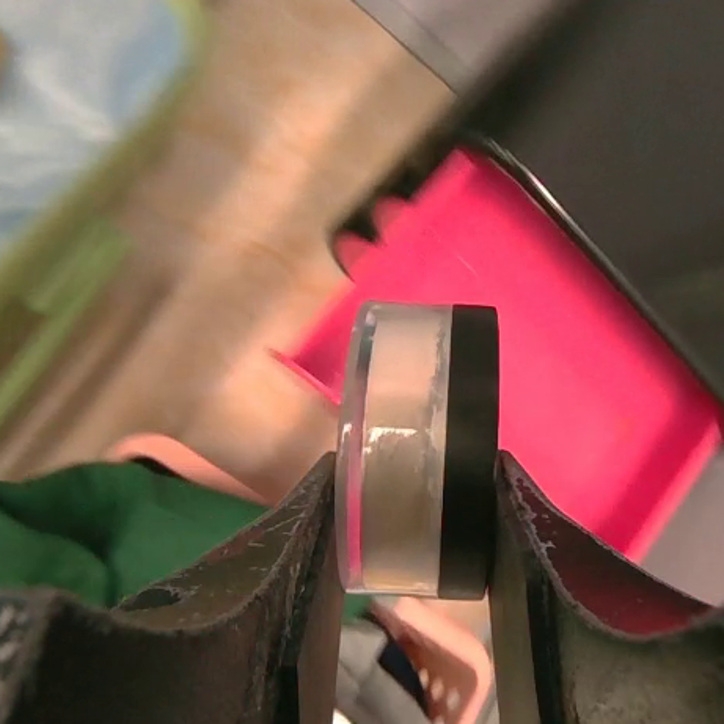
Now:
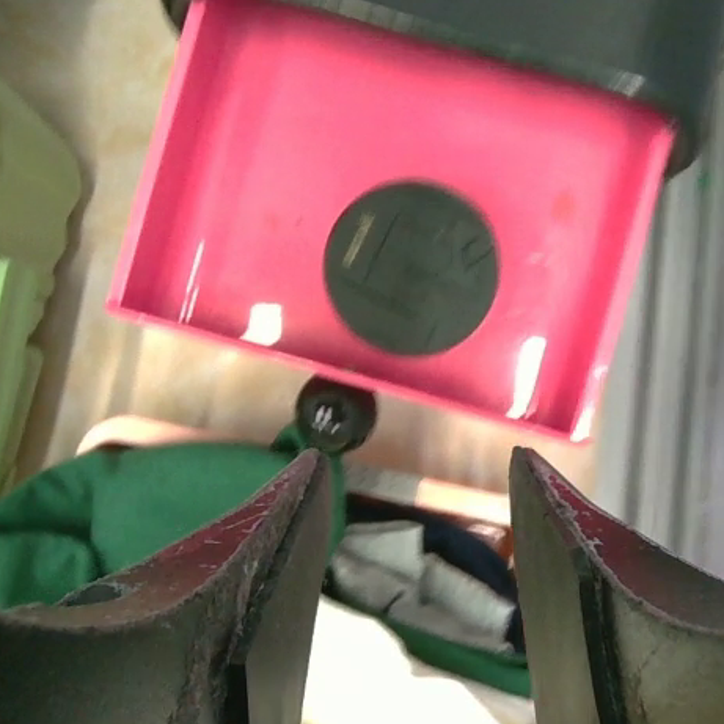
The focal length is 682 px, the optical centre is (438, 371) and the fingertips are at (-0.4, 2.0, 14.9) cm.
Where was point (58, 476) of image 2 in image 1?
[89, 476]
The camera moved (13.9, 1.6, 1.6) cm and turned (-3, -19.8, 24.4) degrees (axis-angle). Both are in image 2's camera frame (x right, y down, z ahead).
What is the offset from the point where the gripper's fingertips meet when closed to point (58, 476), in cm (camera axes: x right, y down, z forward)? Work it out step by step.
Same point in image 1: (89, 476)
Lens distortion: small
Without the rotation = (89, 476) rotated by (3, 19.8, -24.4) degrees = (404, 507)
Parallax in x = 404 - 58 = 346 px
Pixels from centre = 404 - 438 = -34 px
Depth = (focal length * move right - pixels from centre * move ahead) / parallax = (682 * 13.9 - (-34) * 1.6) / 346 = (9479.8 - (-54.4)) / 346 = 9534.2 / 346 = 27.6 cm
Right of the camera ≈ -15.6 cm
Down from the camera ≈ 4.3 cm
From the fingertips = (right, down, depth) - fingertips = (-15.6, 4.3, 27.6) - (-0.4, 2.0, 14.9) = (-15.2, 2.3, 12.7) cm
Would closing now pinch that exact spot? no
